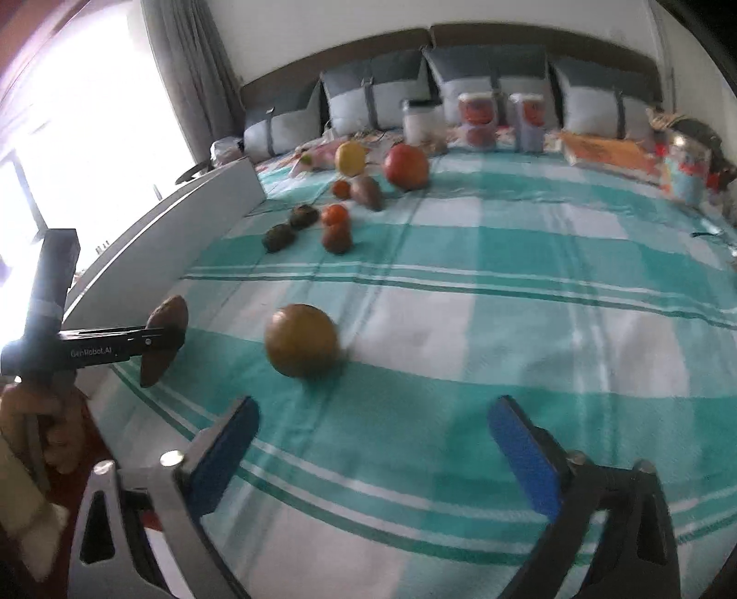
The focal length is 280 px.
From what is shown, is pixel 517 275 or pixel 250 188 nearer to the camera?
pixel 517 275

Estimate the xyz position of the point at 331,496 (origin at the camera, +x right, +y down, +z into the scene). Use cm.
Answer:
(-2.1, 9.4, 12.6)

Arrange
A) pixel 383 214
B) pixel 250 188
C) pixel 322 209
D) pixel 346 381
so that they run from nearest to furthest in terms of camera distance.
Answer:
pixel 346 381 → pixel 383 214 → pixel 322 209 → pixel 250 188

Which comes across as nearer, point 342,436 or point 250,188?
point 342,436

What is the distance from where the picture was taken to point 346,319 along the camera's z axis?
0.702 feet

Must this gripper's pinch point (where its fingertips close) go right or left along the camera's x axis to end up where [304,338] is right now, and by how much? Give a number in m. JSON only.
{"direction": "left", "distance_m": 0.040}

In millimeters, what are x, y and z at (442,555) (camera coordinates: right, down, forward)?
(32, 110, 93)

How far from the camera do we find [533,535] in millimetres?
86

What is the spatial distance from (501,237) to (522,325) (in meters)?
0.110

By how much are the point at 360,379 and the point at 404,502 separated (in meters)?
0.081

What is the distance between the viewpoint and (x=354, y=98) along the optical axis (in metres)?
1.063

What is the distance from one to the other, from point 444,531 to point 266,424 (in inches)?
4.85

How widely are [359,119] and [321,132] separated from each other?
0.288 m

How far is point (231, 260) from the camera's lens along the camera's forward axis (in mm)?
347

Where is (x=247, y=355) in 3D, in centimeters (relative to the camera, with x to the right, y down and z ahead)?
(-10.1, 3.1, 21.3)

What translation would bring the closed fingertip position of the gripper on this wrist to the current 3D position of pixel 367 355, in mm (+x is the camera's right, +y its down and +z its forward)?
(-4, -11, 57)

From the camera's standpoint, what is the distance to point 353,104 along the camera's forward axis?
1.081 m

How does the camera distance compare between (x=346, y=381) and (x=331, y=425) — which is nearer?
(x=331, y=425)

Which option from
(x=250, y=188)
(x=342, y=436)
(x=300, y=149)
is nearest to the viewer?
(x=342, y=436)

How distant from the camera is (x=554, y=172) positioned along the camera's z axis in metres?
0.335

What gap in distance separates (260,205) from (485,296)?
18.22 inches

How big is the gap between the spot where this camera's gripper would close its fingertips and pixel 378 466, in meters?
0.042

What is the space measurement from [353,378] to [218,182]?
16.67 inches

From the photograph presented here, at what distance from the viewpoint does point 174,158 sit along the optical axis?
7.080 ft

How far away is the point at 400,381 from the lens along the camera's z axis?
16.7 centimetres

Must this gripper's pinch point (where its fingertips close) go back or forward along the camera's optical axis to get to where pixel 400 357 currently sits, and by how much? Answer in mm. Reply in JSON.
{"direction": "forward", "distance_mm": 50}

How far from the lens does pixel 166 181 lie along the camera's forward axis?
2.350m
